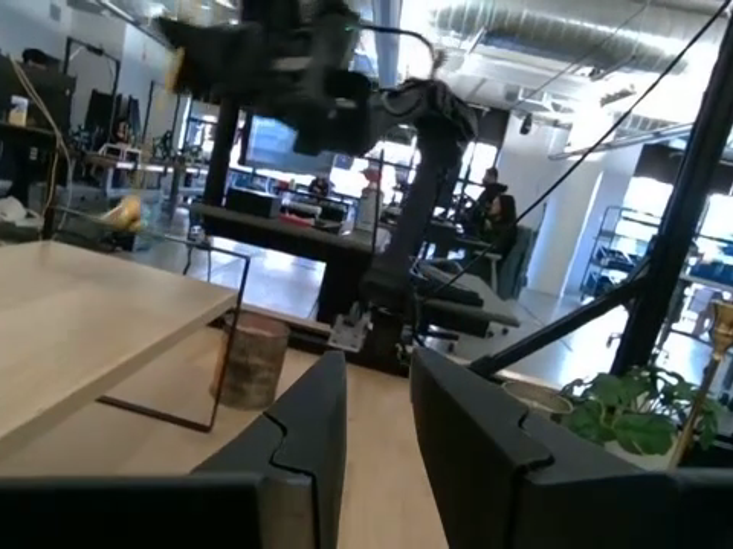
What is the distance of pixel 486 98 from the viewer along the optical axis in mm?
4762

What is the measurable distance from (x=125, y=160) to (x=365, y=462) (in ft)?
15.550

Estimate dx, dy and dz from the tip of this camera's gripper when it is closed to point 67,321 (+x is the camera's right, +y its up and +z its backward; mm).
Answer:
(-180, -8, -171)

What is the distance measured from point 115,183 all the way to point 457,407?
199.75 inches

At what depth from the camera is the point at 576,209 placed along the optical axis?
505.5cm

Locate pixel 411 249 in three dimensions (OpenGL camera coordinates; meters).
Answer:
(0.067, 0.038, -0.768)

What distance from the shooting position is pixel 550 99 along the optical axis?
4765 millimetres

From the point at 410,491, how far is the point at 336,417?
0.431 m

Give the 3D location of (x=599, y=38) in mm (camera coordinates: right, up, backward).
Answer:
(1676, 1708, -3709)

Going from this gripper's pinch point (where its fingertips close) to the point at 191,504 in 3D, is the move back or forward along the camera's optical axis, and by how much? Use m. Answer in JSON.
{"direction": "back", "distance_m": 0.076}

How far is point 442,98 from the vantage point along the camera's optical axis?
692 mm

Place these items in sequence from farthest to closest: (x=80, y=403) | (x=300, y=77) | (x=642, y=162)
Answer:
(x=642, y=162)
(x=300, y=77)
(x=80, y=403)

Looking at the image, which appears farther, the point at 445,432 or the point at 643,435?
the point at 643,435

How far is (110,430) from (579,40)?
166.24 inches

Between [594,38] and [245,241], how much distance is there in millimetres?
3627

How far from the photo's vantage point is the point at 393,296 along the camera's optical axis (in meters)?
0.777

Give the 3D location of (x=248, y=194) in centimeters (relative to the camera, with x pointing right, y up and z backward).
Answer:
(-27.7, 18.7, -113.7)

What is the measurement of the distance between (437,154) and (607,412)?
411 mm

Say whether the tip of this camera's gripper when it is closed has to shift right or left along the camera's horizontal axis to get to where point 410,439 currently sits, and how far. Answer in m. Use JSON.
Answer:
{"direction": "right", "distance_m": 0.047}

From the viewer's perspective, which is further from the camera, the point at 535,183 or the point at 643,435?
the point at 535,183

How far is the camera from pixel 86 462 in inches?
14.92

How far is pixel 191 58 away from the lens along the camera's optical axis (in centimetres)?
39.6

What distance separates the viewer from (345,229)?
4.051 ft

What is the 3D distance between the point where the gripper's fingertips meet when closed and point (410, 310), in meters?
0.678

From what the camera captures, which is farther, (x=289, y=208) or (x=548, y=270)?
(x=548, y=270)

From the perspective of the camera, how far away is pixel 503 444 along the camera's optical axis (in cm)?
6.5

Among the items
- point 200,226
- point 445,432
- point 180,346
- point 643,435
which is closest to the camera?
point 445,432
